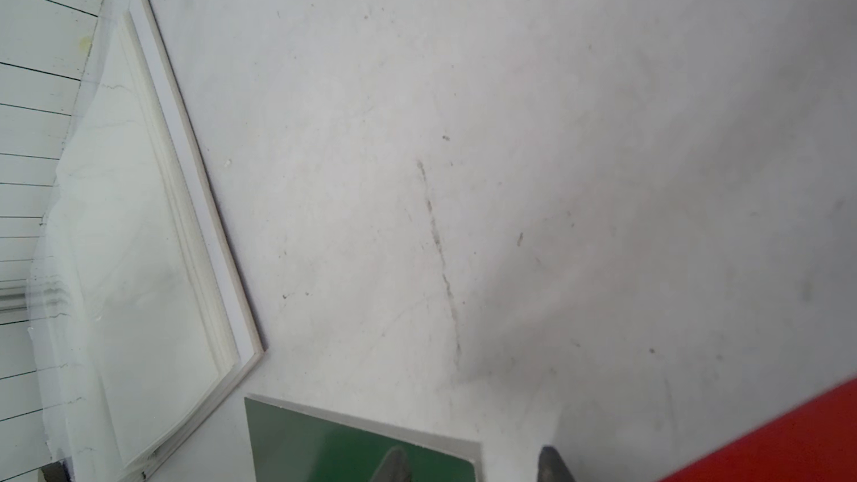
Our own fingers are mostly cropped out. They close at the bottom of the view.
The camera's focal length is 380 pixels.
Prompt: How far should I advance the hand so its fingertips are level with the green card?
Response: 0.046 m

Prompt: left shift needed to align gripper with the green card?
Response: yes

